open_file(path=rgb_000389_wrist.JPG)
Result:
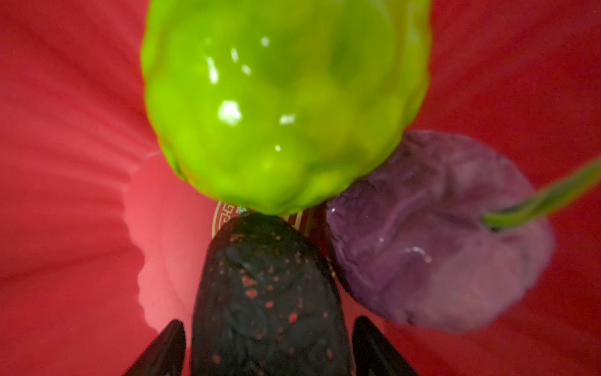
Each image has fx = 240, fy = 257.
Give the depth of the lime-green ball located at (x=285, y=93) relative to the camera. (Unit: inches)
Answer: Approximately 1.5 in.
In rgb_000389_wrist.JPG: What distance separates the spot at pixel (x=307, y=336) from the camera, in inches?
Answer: Approximately 2.4 in.
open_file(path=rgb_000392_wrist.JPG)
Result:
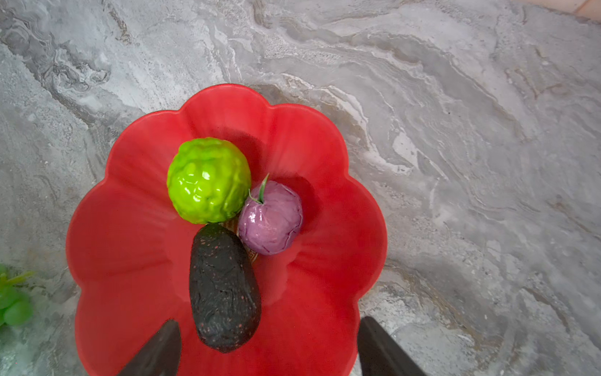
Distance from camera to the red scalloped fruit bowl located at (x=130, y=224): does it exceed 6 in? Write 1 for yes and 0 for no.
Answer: 1
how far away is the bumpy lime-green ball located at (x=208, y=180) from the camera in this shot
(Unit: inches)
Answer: Approximately 6.9 in.
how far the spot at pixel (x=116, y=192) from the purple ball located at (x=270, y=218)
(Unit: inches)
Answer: Approximately 5.7 in.
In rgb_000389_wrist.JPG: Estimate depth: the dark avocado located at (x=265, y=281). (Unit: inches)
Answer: Approximately 2.4 in.
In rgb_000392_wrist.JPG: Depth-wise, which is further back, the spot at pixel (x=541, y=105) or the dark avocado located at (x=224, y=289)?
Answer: The spot at pixel (x=541, y=105).
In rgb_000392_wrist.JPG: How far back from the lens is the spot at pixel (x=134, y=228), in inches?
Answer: Approximately 8.4 in.
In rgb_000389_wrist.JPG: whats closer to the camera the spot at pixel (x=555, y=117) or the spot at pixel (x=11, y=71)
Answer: The spot at pixel (x=11, y=71).
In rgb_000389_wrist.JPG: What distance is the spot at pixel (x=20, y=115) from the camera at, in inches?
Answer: Approximately 2.7 in.
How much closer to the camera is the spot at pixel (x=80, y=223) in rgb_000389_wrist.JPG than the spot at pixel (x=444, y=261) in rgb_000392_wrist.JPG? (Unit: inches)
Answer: 5.8 in.
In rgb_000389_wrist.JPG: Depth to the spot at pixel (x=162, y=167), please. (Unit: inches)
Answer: Approximately 3.9 in.
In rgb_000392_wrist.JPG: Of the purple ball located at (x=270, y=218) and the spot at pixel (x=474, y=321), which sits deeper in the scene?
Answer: The spot at pixel (x=474, y=321).
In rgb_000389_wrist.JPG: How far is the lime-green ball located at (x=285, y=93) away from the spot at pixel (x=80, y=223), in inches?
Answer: Approximately 4.0 in.
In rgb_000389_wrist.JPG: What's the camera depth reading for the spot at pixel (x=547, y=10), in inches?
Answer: Approximately 3.4 in.
